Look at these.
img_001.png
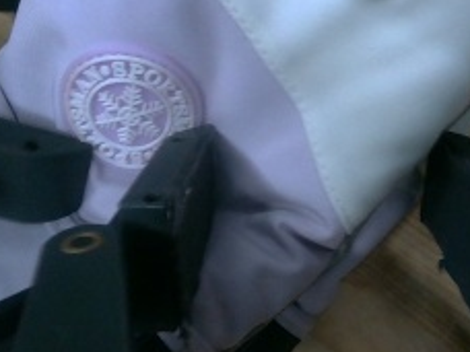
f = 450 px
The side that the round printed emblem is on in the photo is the left.
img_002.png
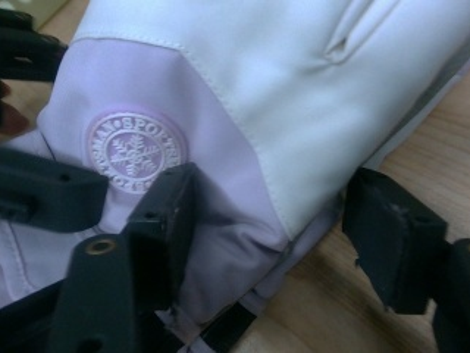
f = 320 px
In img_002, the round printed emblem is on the left.
